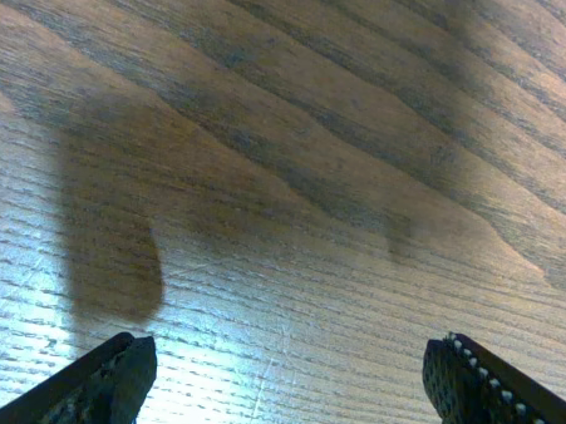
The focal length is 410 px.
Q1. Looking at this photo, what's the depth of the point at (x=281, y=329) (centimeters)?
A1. About 11.7 centimeters from the camera.

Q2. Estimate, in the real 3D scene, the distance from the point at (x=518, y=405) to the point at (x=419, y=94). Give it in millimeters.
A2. About 79 millimeters.

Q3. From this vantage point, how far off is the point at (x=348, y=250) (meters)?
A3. Looks like 0.116 meters.

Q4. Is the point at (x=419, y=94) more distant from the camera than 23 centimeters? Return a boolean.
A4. false

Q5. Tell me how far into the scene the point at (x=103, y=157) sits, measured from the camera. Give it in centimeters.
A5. I'd estimate 9.8 centimeters.

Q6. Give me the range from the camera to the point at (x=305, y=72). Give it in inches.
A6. I'd say 4.1 inches.

